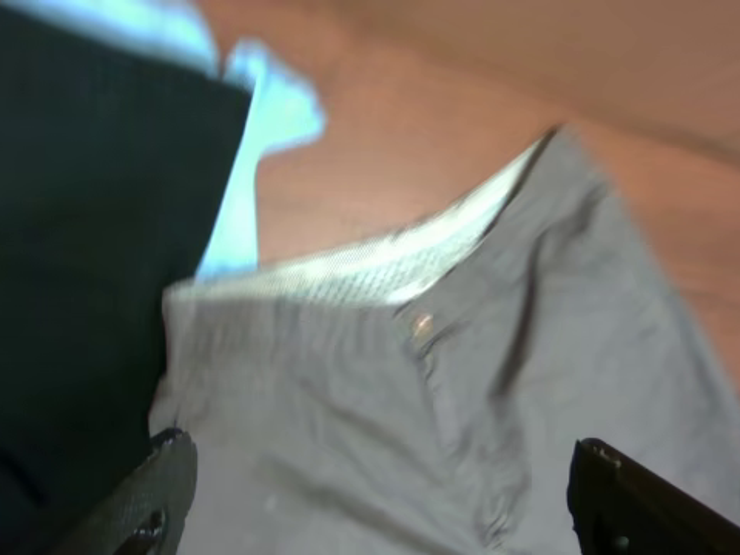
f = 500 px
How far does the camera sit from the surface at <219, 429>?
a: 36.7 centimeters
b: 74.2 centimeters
a

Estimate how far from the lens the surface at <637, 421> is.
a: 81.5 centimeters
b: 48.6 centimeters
b

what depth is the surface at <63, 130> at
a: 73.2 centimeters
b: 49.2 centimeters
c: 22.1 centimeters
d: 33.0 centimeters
d

